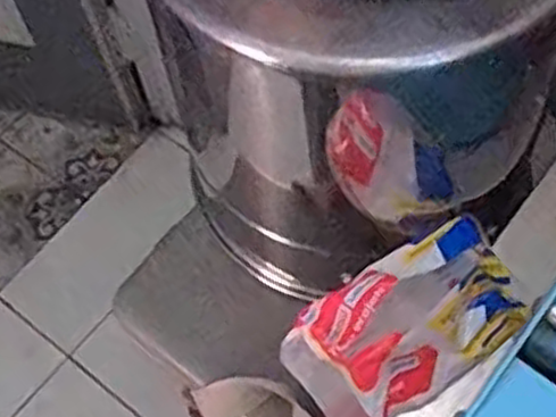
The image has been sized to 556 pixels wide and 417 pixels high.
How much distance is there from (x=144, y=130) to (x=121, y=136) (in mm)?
45

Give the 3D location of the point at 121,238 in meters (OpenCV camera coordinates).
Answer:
(-0.265, 0.049, 1.461)

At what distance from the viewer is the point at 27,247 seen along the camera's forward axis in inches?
59.19

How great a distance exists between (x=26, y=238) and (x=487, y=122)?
103.9 cm

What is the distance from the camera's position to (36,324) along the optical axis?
4.677ft

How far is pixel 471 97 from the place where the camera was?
65.7cm

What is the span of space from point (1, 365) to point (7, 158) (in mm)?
391

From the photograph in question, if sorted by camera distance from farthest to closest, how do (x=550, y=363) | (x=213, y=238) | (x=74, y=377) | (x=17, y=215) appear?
(x=17, y=215) > (x=74, y=377) > (x=213, y=238) > (x=550, y=363)

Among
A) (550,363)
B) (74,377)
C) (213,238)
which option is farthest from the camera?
(74,377)

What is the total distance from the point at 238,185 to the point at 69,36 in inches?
32.90

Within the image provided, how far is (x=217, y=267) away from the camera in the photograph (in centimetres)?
82.4

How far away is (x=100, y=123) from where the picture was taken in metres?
1.58

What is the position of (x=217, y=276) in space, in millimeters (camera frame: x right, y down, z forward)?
(-57, 65, 825)

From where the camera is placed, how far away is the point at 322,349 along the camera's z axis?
1.962 ft

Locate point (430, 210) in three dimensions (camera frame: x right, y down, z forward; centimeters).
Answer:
(12.0, 0.2, 66.3)

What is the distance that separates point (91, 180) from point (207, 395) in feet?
2.88

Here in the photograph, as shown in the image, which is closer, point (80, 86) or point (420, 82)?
point (420, 82)

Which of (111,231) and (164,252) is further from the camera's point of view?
(111,231)

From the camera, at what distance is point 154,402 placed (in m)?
1.34

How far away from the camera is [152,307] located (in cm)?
82.4

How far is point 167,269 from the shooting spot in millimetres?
823

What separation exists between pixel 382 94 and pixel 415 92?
1.15 inches

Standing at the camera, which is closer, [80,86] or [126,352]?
[126,352]
